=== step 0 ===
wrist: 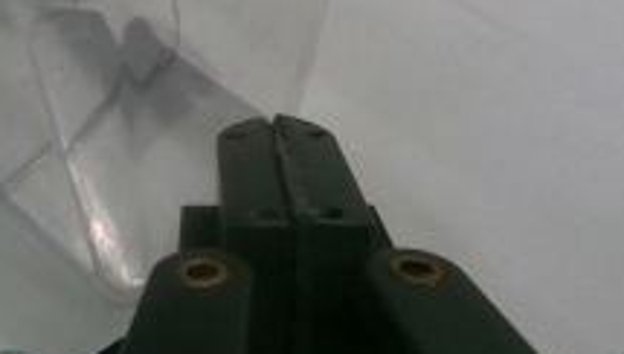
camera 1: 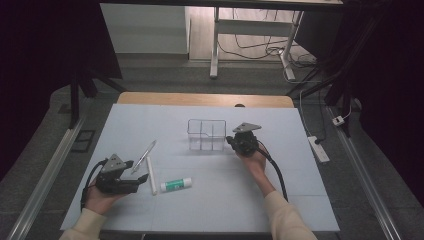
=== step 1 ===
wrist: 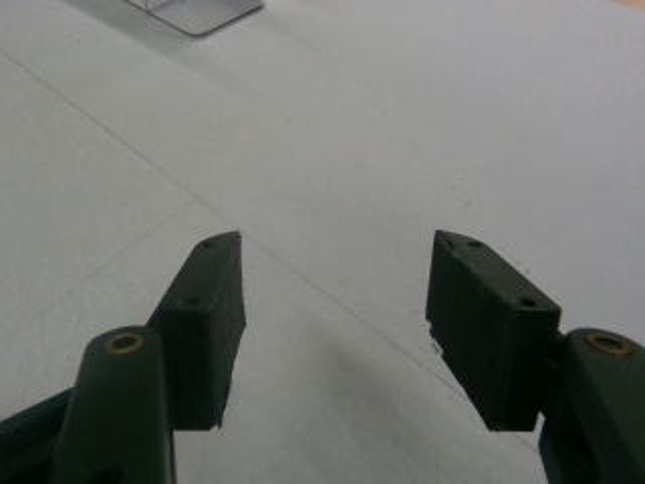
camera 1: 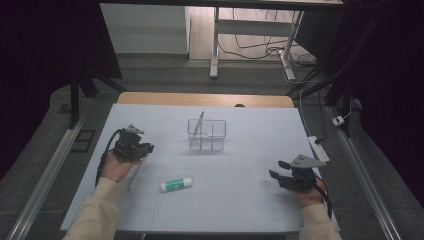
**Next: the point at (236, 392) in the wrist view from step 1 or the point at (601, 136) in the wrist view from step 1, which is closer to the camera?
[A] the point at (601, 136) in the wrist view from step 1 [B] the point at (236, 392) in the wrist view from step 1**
B

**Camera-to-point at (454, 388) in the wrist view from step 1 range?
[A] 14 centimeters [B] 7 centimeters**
A

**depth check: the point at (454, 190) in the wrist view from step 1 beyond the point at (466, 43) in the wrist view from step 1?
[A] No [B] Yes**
A

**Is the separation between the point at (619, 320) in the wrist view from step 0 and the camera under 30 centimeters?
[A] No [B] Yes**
B

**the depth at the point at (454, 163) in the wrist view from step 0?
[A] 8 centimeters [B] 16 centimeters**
B

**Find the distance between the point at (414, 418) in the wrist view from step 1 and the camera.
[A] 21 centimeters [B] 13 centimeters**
B

